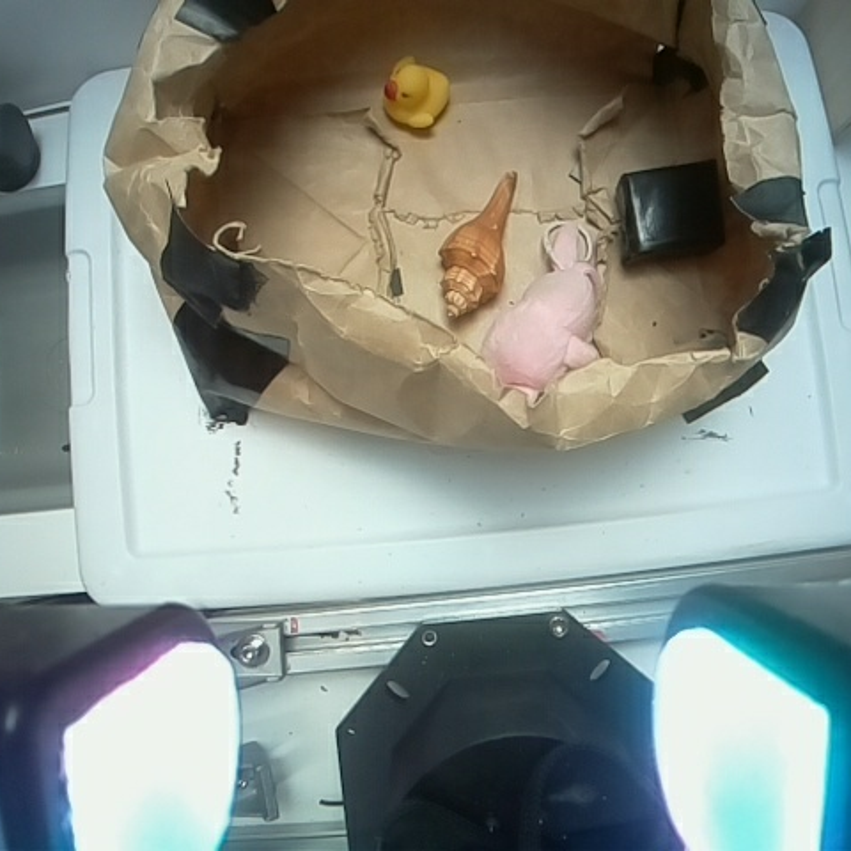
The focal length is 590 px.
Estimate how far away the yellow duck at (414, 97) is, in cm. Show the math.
Real size ≈ 3.0 cm
Endpoints: (401, 126), (428, 68)
Size in the image = √((428 - 401)² + (126 - 68)²) = 64 px
Distance from the camera = focal length · real size / size in the image = 590 · 3.0 / 64 = 27.7 cm
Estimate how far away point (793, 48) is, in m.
0.295
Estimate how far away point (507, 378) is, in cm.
26.2
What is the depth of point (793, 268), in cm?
18.6
